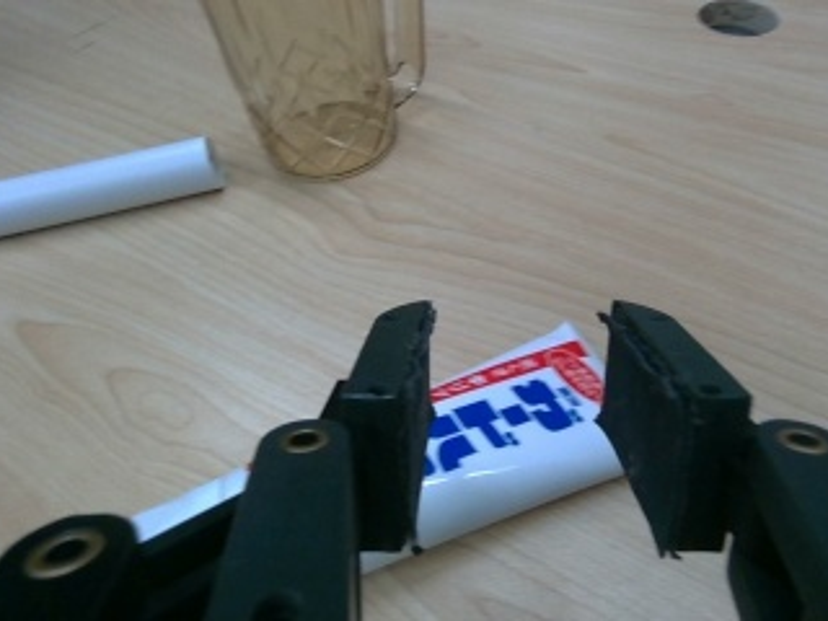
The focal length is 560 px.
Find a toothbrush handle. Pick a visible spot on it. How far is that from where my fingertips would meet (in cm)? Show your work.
Where the fingertips would meet: at (516, 342), depth ≈ 11.2 cm
Toothbrush handle: at (68, 192), depth ≈ 25.9 cm
Ahead = object depth − fingertip depth = 25.9 − 11.2 = 14.7 cm
Right of the fingertips ≈ -19.6 cm
Down from the fingertips ≈ -6.1 cm
Straight-line distance = √(ahead² + right² + down²) = √(14.7² + (-19.6)² + (-6.1)²) = 25.2 cm
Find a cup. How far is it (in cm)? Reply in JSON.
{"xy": [314, 78], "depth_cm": 24.7}
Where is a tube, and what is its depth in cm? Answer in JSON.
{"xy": [521, 415], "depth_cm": 17.4}
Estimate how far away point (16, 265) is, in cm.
25.7
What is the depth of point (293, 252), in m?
0.25
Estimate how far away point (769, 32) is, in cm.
34.9
